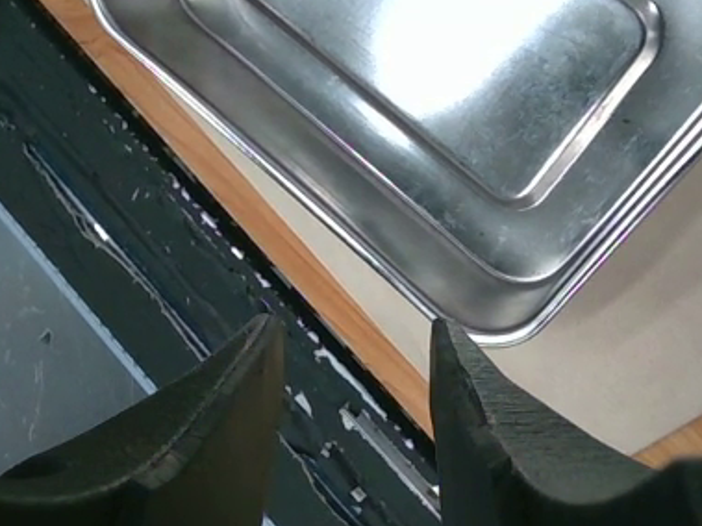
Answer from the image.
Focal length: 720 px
the shiny steel tray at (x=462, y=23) lateral side relative to the gripper: Right
the shiny steel tray along-axis distance ahead of gripper: 16.1 cm
